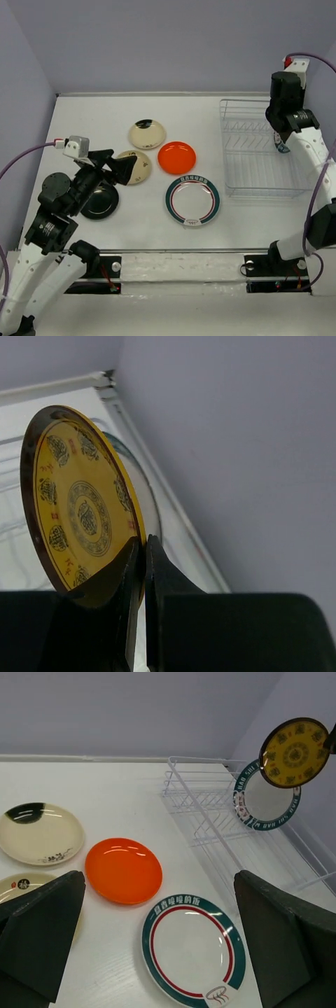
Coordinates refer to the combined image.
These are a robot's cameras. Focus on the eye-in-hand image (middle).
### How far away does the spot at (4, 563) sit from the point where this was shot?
38.4 centimetres

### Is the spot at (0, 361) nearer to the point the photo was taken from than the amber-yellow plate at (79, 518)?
No

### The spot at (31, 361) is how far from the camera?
46.3 centimetres

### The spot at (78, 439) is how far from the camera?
17.5 centimetres

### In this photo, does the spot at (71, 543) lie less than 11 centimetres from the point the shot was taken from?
No

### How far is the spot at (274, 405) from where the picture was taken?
34.2 centimetres

